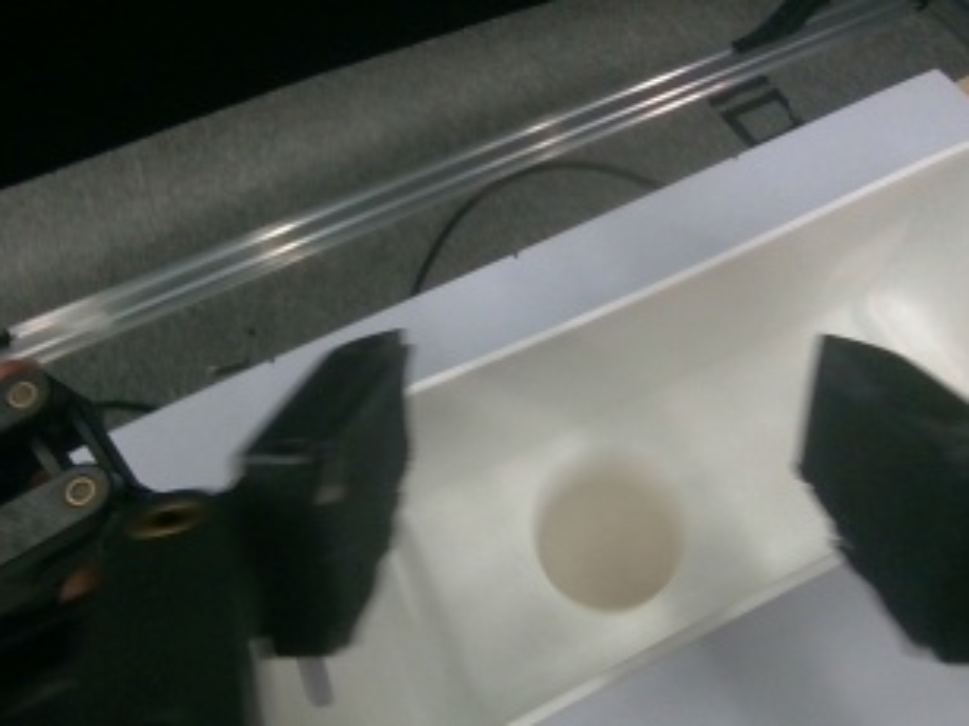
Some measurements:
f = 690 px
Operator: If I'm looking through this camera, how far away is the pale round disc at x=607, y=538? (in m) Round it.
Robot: roughly 0.27 metres
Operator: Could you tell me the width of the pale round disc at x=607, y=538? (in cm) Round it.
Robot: roughly 6 centimetres
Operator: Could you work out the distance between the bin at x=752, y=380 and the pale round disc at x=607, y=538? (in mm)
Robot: roughly 91 millimetres
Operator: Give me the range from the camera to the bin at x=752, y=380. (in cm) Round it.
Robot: roughly 29 centimetres
